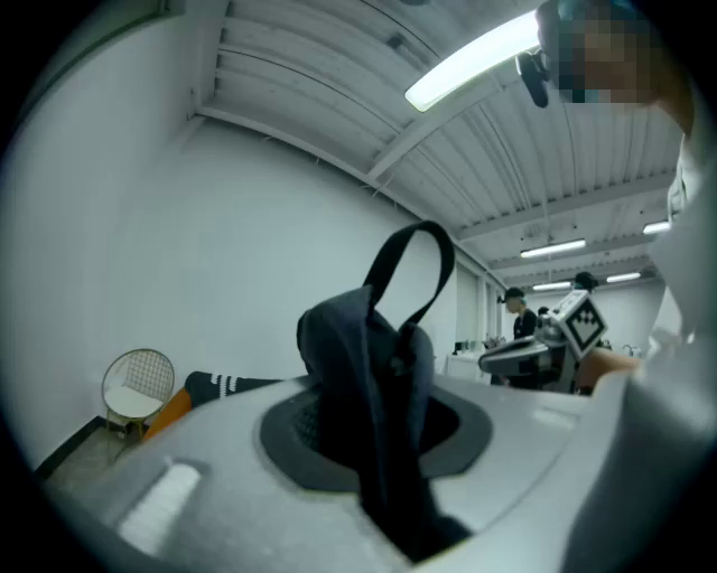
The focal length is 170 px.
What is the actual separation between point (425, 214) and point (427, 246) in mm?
572

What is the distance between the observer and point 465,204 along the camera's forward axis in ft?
7.551

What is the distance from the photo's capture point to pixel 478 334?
3.969m

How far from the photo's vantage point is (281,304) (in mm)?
1394

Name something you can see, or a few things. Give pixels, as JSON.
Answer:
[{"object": "bunched cloth", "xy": [375, 369]}]

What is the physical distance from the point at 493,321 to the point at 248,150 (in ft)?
21.937

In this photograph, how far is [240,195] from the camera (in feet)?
4.007

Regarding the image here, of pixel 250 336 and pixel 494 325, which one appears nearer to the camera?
pixel 250 336

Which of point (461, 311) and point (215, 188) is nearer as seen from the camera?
point (215, 188)

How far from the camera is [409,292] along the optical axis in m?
2.365

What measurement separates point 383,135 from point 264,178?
4.382 feet

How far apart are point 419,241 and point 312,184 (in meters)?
1.858

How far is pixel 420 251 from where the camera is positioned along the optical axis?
2.658 meters

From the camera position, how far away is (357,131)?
57.73 inches

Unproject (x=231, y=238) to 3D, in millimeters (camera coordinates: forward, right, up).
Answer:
(1168, -1073, 382)

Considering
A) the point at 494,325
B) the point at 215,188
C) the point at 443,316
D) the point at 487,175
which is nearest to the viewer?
the point at 215,188

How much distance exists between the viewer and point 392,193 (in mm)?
2129

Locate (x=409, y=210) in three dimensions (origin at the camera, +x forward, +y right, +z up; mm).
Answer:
(2634, 800, 1242)
